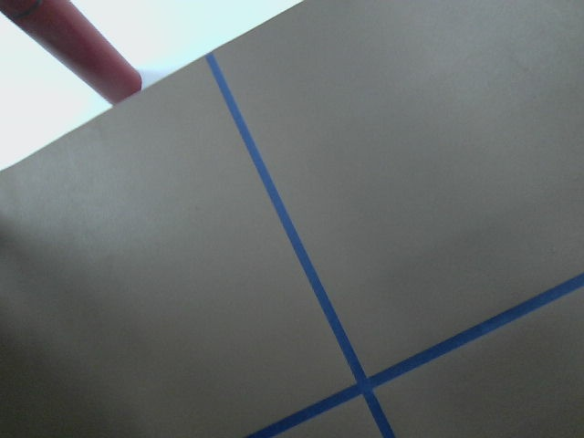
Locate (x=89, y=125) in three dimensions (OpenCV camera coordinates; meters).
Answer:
(-0.243, -0.115, 0.509)

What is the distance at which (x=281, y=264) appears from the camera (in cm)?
42.7

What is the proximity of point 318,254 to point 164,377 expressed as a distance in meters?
0.197

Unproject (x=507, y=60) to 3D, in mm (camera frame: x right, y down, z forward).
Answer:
(219, -163, 430)

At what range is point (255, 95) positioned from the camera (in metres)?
0.476

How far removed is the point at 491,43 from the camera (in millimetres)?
437

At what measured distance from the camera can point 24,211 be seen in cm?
49.9

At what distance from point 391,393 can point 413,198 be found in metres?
0.183

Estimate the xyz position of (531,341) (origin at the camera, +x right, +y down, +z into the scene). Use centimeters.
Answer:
(20.8, 10.5, 36.8)

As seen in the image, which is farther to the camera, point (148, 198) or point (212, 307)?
point (148, 198)

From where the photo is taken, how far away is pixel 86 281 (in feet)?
1.521

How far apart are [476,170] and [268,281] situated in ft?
0.756

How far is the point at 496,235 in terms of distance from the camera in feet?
1.291

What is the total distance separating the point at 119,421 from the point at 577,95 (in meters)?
0.551

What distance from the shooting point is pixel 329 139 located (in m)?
0.447

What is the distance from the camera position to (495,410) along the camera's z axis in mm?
361

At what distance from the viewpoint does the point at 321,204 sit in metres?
0.433

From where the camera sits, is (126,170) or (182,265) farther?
(126,170)

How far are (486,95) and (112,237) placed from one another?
422 millimetres

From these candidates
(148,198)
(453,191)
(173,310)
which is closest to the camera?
(453,191)

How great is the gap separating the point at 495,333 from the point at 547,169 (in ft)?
0.531

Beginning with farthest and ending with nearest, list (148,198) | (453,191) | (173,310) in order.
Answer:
(148,198) > (173,310) > (453,191)
